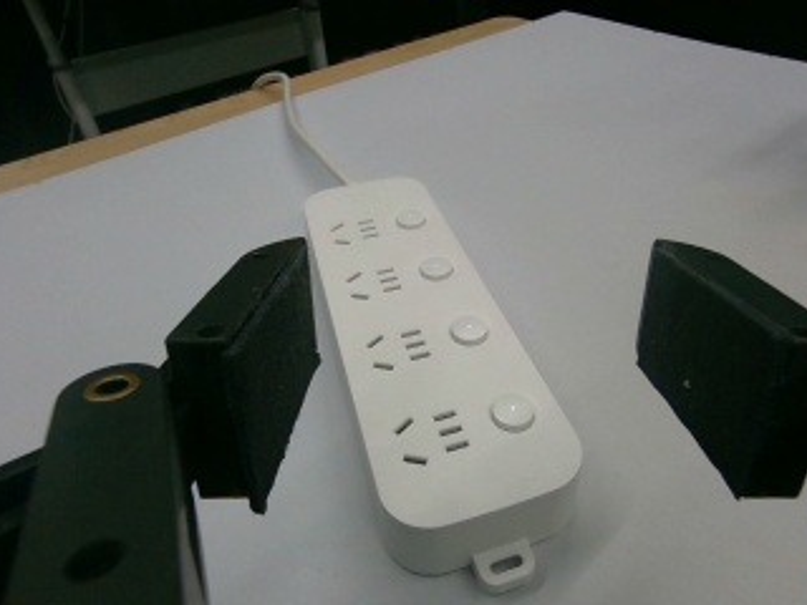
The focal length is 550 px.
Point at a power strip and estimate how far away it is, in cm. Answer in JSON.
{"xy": [472, 449], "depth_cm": 18.0}
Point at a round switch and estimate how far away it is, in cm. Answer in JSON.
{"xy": [510, 409], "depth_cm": 19.0}
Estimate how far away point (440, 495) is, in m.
0.168
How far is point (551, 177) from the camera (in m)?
0.371
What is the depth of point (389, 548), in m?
0.177
